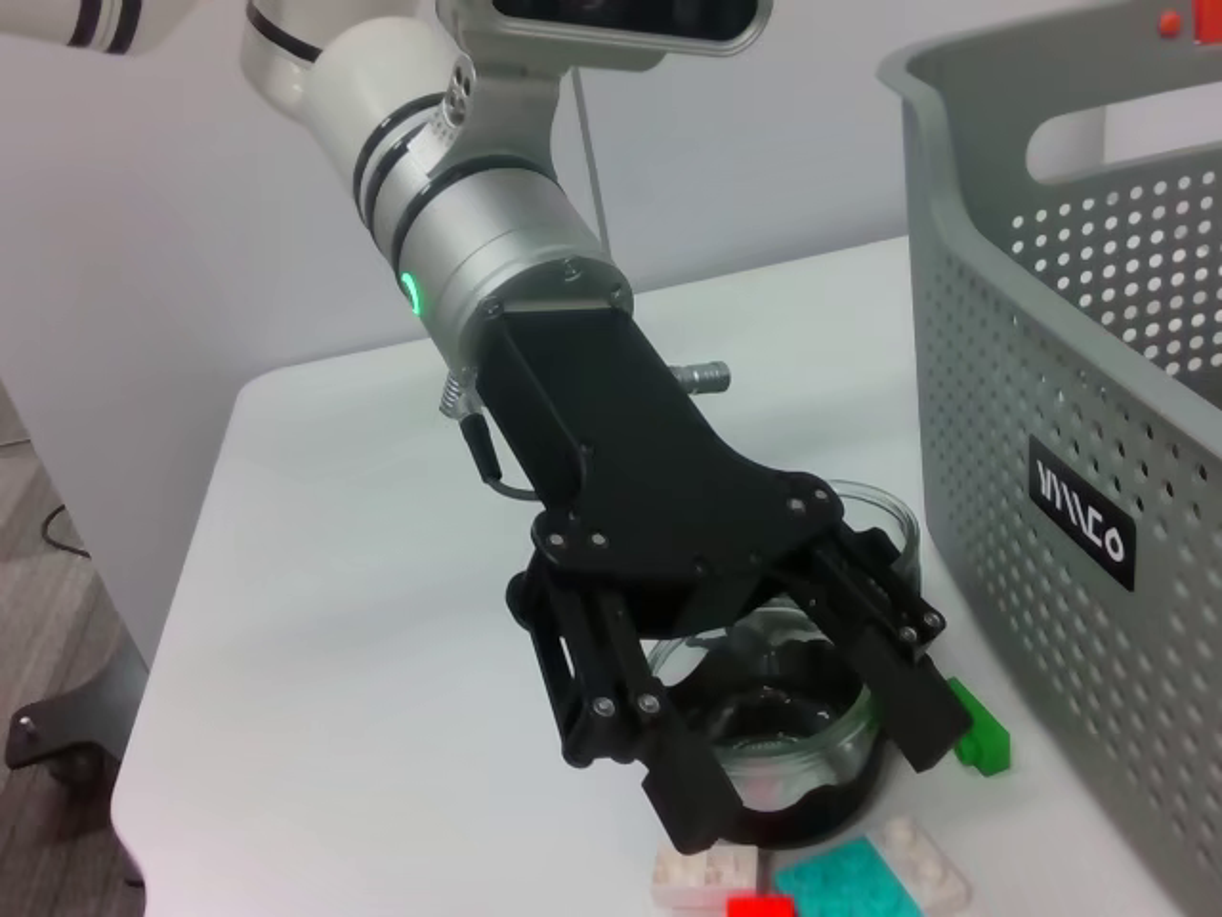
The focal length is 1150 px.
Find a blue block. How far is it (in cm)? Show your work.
Pixel: (846, 879)
Edges: (778, 877), (896, 877)
Span in the image = 896 − 778 = 118 px
Real span ≈ 3.4 cm
Distance from the camera = focal length × real span / span in the image = 1150 × 3.4 / 118 = 33.1 cm
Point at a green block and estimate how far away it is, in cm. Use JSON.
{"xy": [982, 749], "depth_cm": 36.8}
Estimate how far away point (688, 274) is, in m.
0.768
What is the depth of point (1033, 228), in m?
0.455
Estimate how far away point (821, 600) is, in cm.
31.3
